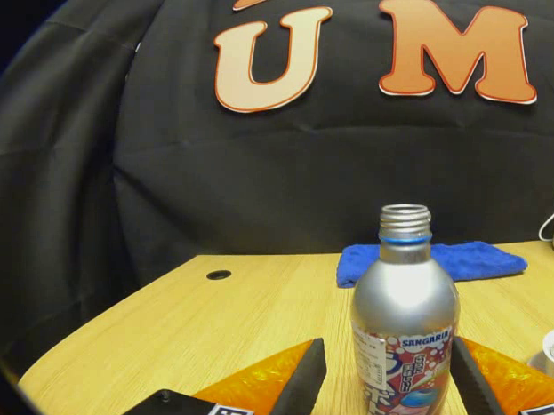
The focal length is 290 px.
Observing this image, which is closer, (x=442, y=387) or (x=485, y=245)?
(x=442, y=387)

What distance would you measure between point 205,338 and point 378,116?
0.52 m

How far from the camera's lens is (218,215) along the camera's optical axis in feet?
2.24

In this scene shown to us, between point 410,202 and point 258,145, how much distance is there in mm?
352

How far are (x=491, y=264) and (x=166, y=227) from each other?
2.467 feet

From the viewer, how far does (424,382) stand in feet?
0.35

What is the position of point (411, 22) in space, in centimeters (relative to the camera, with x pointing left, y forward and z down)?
(-23.2, 44.1, -46.1)

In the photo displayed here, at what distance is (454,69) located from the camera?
0.43m

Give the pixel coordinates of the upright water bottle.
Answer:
[403, 326]

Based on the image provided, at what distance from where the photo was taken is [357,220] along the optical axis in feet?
1.89

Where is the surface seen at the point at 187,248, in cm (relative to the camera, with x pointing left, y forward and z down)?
(24.9, 74.0, 11.6)

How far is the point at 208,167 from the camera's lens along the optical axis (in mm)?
660

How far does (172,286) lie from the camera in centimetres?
51.3

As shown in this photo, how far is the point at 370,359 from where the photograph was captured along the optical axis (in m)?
0.12

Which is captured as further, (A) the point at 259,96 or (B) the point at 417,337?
(A) the point at 259,96

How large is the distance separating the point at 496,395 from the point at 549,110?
2.214 ft

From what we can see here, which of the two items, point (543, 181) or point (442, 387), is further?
point (543, 181)

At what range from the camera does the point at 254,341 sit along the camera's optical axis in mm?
308
